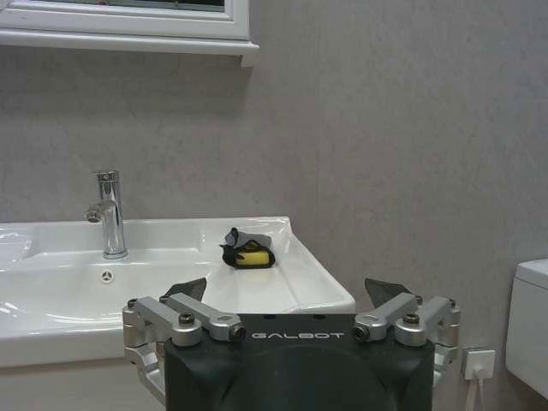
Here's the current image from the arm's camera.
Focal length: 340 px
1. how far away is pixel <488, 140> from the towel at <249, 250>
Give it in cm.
It comes to 73.5 cm.
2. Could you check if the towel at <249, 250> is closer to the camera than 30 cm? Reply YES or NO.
NO
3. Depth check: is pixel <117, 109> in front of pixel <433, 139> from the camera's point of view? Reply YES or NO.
YES
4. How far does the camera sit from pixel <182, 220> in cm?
I'd estimate 80.6 cm.
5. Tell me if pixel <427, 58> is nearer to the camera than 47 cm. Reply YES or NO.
NO
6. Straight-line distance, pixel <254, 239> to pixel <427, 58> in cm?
approx 65.0 cm
